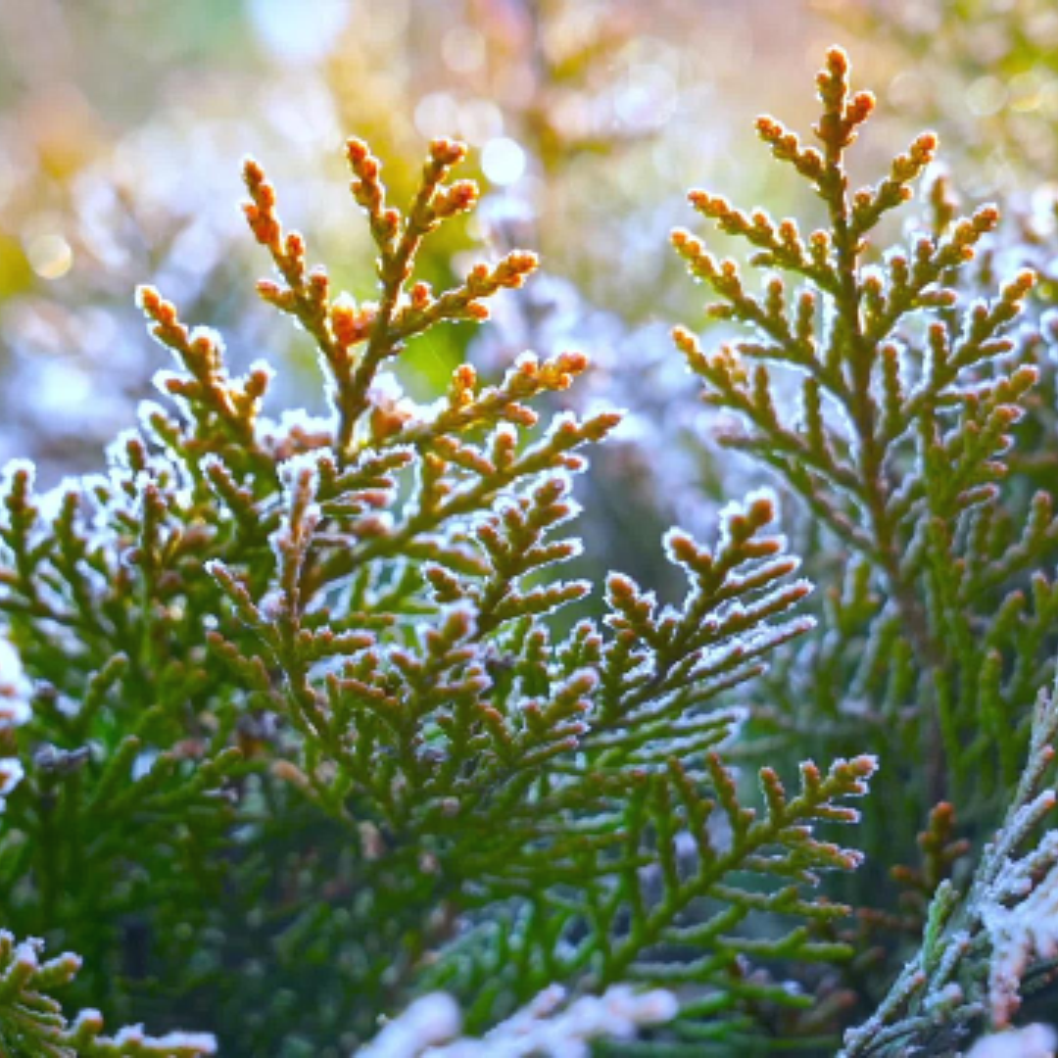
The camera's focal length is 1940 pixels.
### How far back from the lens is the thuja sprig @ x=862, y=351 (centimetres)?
22

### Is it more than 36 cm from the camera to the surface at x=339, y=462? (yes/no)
No.

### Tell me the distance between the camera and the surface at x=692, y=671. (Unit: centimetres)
21

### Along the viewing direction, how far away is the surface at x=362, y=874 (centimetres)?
25

